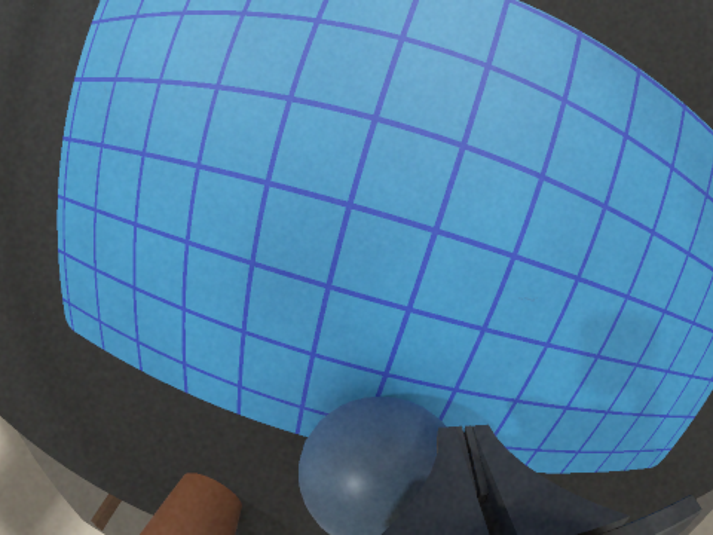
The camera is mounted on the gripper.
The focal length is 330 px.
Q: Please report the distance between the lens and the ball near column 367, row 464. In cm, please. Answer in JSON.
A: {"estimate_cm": 9.4}
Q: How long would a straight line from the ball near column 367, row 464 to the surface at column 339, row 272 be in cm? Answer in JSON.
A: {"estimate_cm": 7.3}
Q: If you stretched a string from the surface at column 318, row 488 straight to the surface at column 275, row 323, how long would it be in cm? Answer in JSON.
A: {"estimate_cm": 7.2}
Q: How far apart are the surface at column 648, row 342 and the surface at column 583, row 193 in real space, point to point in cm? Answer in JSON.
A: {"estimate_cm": 9.7}
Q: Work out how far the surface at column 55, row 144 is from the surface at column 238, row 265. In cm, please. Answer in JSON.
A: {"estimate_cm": 15.1}
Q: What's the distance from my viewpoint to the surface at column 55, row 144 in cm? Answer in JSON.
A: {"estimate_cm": 13.1}
